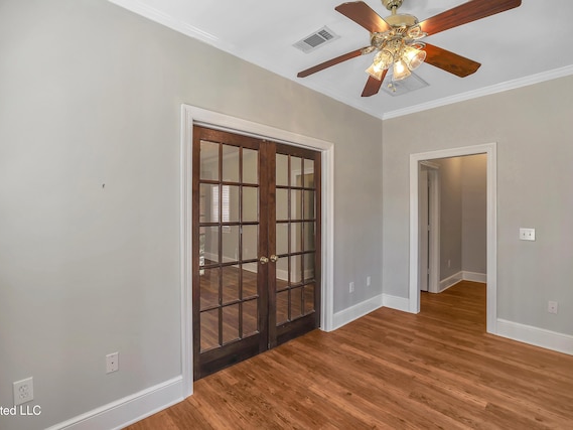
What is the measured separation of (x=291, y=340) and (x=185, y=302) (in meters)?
1.40

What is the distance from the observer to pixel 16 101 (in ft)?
4.63

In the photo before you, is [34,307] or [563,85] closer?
[34,307]

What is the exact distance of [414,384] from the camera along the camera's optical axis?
2.28 metres

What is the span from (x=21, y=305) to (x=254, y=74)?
7.67ft

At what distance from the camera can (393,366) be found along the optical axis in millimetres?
2546

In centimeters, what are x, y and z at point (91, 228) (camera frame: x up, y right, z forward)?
(-8, -119, 165)

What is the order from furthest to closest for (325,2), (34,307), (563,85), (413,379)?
1. (563,85)
2. (413,379)
3. (325,2)
4. (34,307)

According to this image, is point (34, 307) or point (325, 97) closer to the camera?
point (34, 307)

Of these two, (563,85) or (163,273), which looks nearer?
(163,273)

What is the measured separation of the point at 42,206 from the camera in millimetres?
1489

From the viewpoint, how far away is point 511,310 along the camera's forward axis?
315cm

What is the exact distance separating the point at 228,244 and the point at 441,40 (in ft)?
7.93

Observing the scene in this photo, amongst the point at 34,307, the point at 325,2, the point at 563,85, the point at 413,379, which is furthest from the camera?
the point at 563,85

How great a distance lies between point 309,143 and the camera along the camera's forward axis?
301 centimetres

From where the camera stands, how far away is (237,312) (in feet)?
8.14

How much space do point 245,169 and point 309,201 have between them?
3.10 feet

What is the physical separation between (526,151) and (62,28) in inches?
163

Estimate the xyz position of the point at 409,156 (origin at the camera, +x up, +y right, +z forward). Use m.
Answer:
(0.80, 1.67, 3.89)

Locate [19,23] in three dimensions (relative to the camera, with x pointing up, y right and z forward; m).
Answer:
(1.02, -1.42, 1.43)

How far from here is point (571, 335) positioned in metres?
2.83

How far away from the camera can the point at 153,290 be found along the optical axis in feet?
6.27

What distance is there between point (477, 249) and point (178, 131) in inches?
228
